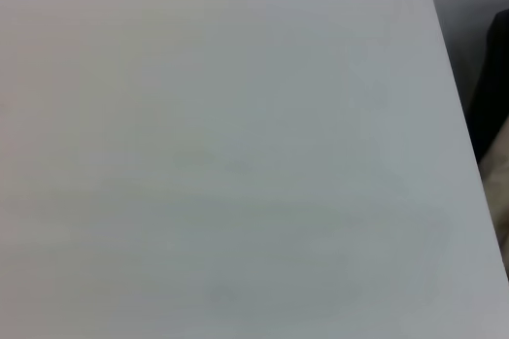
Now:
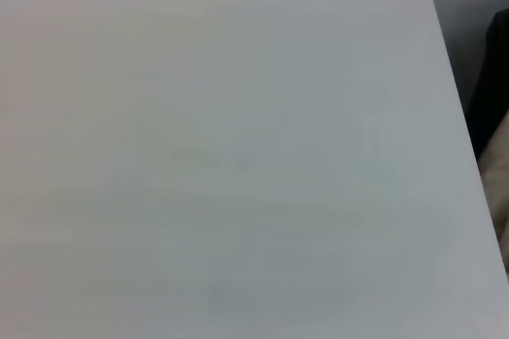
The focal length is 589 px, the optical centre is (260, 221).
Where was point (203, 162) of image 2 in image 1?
[202, 164]
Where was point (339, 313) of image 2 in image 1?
[340, 316]
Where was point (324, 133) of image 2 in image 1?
[325, 134]
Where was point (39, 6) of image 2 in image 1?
[38, 9]
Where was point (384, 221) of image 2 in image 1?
[385, 223]
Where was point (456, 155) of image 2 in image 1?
[458, 156]
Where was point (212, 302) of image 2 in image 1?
[210, 306]
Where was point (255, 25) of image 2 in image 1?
[255, 27]
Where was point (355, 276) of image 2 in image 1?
[356, 279]
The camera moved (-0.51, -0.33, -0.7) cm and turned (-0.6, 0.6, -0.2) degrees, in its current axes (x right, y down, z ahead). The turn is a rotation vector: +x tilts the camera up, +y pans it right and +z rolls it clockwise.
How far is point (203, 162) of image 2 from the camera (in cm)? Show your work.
In image 1: (202, 164)
Lens distortion: small
Corrected for the turn = (202, 164) rotated by (0.6, -0.6, 0.2) degrees = (196, 157)
Disparity in x = 196 − 203 = -7 px, too small to triangulate
Depth ≈ 52.7 cm
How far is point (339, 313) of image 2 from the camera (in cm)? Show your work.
In image 1: (340, 316)
Lens distortion: small
Corrected for the turn = (340, 316) rotated by (0.6, -0.6, 0.2) degrees = (333, 310)
Disparity in x = 333 − 339 = -6 px, too small to triangulate
Depth ≈ 46.4 cm
